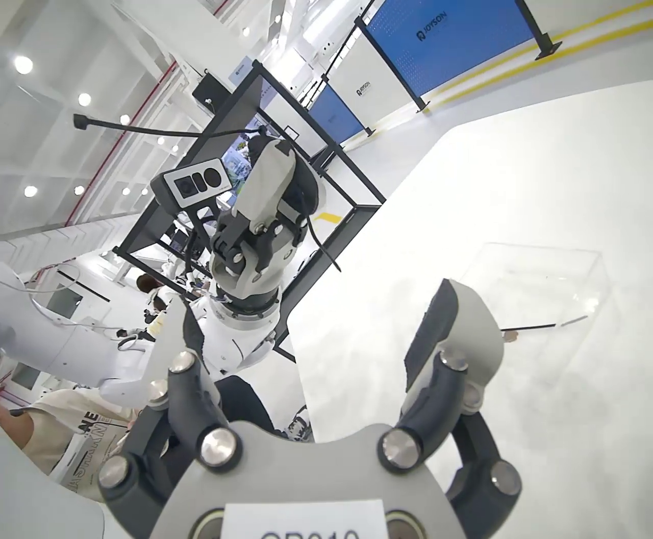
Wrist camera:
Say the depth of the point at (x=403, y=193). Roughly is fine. 53 cm.
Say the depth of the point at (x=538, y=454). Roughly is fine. 15 cm.
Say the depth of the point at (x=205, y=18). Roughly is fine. 251 cm.
